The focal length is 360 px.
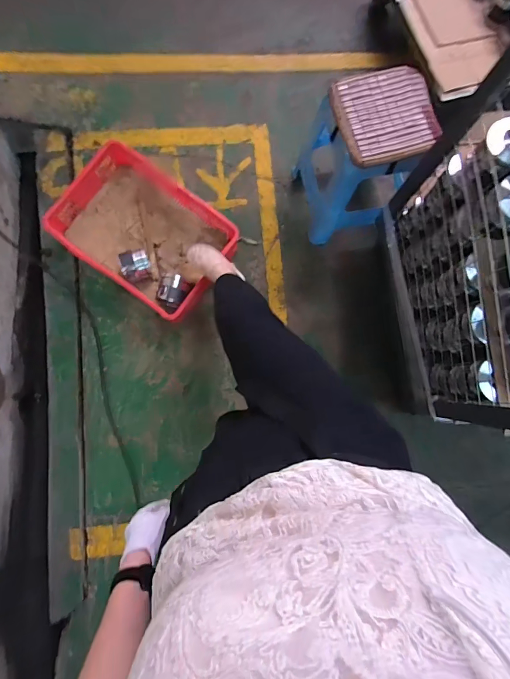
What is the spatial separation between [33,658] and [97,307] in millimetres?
1423

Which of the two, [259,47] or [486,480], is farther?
[259,47]

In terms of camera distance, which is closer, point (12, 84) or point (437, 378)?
point (437, 378)

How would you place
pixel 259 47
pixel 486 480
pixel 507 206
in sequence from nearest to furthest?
pixel 507 206 → pixel 486 480 → pixel 259 47

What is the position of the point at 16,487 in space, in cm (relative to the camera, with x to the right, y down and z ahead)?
(-95.4, 58.9, 143.0)

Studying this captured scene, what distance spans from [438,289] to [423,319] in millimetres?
121

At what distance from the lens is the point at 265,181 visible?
4.916ft

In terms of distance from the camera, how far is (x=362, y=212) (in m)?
1.335

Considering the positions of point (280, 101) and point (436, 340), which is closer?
point (436, 340)

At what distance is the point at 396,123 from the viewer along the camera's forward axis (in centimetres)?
104.4

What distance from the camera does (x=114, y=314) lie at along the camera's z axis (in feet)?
4.638

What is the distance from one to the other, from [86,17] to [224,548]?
225.7cm

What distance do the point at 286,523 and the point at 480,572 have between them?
128mm

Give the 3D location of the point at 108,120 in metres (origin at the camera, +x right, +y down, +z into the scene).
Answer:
(-0.613, -0.916, 1.498)

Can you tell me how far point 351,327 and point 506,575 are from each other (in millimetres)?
1300

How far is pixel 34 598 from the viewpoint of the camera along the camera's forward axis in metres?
1.461

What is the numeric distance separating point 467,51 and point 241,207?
1.044 meters

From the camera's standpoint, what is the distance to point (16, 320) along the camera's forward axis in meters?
1.493

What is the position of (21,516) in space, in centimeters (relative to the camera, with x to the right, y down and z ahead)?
(-94.2, 71.5, 144.8)

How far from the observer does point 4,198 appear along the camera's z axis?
1.410m

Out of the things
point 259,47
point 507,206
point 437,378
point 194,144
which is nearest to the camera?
point 507,206

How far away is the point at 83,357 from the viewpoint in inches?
54.91

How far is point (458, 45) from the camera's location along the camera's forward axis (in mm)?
1390
